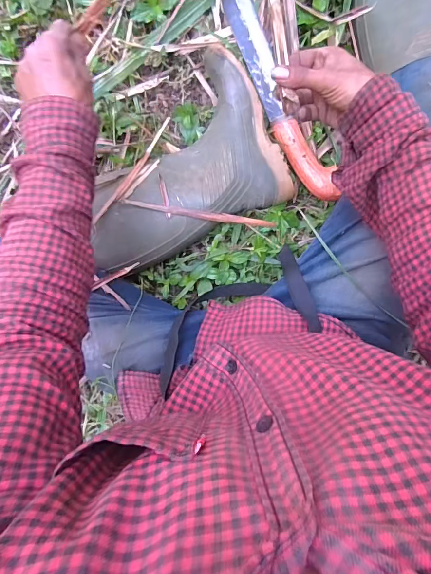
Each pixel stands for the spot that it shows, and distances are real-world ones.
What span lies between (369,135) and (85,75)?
0.30 metres

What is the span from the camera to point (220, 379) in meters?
0.32

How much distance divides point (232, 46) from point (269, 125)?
0.501 feet

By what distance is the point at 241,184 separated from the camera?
507mm

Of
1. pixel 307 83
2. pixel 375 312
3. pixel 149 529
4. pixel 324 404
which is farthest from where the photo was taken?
pixel 375 312

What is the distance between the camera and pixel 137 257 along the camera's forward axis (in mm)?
516

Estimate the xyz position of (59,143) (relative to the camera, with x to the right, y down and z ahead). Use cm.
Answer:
(-15.1, -14.1, 33.6)

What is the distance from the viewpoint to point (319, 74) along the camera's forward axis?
1.057 ft

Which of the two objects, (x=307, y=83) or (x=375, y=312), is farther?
(x=375, y=312)

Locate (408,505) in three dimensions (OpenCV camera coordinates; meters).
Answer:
(0.084, 0.094, 0.160)

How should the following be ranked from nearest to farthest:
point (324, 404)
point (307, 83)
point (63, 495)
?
point (63, 495) < point (324, 404) < point (307, 83)

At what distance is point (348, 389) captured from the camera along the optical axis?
23.9cm

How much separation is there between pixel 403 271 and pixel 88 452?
307 millimetres

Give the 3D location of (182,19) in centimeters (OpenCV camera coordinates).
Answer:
(-5.5, -44.0, 53.9)

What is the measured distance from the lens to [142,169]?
0.52 m

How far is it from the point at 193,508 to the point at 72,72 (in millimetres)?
390

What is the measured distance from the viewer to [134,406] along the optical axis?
49.7cm

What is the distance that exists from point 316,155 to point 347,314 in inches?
10.22

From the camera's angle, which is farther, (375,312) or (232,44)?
(232,44)

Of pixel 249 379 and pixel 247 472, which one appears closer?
pixel 247 472

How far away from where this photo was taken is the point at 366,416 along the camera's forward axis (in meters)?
0.21

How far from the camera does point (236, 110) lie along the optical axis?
0.49 meters

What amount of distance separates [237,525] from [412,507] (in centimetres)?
7.6
